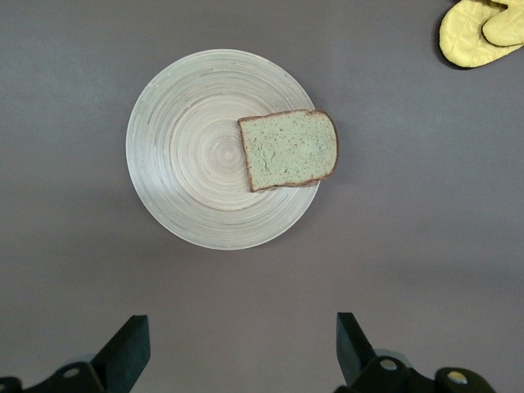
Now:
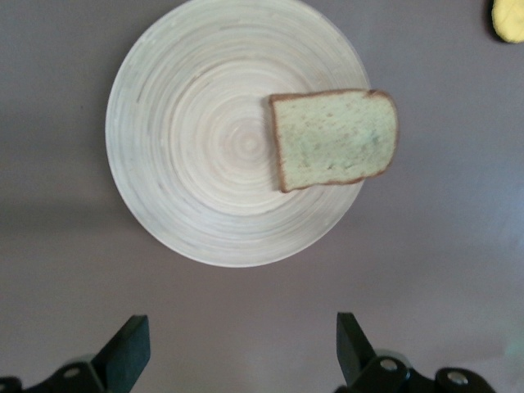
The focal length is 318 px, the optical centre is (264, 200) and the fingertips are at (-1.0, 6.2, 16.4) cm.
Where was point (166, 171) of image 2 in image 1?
[167, 171]
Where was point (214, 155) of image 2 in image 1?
[201, 163]
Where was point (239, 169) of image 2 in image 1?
[220, 174]
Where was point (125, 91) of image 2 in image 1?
[139, 116]
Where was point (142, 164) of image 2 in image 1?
[149, 165]
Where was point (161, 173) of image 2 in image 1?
[163, 173]
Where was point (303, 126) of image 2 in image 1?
[262, 139]
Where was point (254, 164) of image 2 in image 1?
[232, 170]
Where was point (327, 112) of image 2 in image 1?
[279, 128]
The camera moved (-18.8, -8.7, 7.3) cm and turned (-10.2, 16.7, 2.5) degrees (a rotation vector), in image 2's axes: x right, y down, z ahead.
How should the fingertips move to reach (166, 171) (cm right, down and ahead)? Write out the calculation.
Match in image 1: (167, 171)
Lens distortion: small
With the camera's turn undone = (167, 171) rotated by (10.2, -16.7, -2.5) degrees = (43, 110)
Parallax in x = 43 - 166 = -123 px
Pixels from centre = 43 - 264 = -221 px
Depth = (focal length × move right - pixels from centre × move ahead) / parallax = (318 × (-18.8) - (-221) × 7.3) / (-123) = (-5978.4 - (-1613.3)) / (-123) = -4365.1 / (-123) = 35.5 cm
Right of the camera = (x - centre x) × depth / focal length = (166 - 264) × 35.5 / 318 = -10.9 cm
Down from the camera = (y - centre y) × depth / focal length = (171 - 200) × 35.5 / 318 = -3.2 cm
From the fingertips = (right, down, depth) - fingertips = (-10.9, -3.2, 35.5) - (-1.0, 6.2, 16.4) = (-9.9, -9.4, 19.1) cm
Is that point where the fingertips would close? no
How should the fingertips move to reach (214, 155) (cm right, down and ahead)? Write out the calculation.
Match in image 1: (201, 163)
Lens distortion: small
With the camera's turn undone = (201, 163) rotated by (10.2, -16.7, -2.5) degrees = (87, 101)
Parallax in x = 87 - 214 = -127 px
Pixels from centre = 87 - 264 = -177 px
Depth = (focal length × move right - pixels from centre × move ahead) / parallax = (318 × (-18.8) - (-177) × 7.3) / (-127) = (-5978.4 - (-1292.1)) / (-127) = -4686.3 / (-127) = 36.9 cm
Right of the camera ≈ -5.9 cm
Down from the camera ≈ -5.1 cm
From the fingertips = (right, down, depth) - fingertips = (-5.9, -5.1, 36.9) - (-1.0, 6.2, 16.4) = (-4.9, -11.3, 20.5) cm
Is that point where the fingertips would close? no
